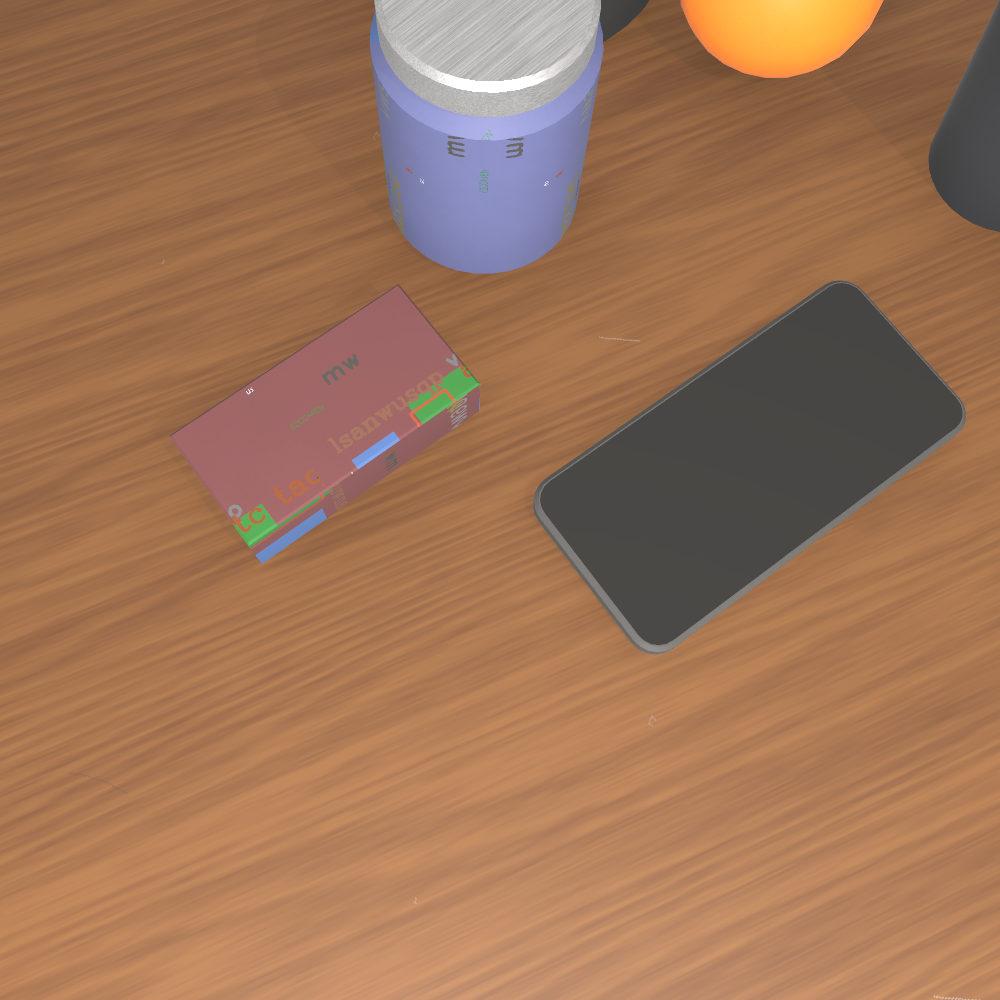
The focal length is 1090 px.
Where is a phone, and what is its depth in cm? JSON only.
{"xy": [746, 465], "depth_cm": 37.6}
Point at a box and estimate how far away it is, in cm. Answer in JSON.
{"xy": [329, 422], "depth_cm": 35.7}
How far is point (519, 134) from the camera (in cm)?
32.0
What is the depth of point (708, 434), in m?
0.379
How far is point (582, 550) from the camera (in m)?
0.365
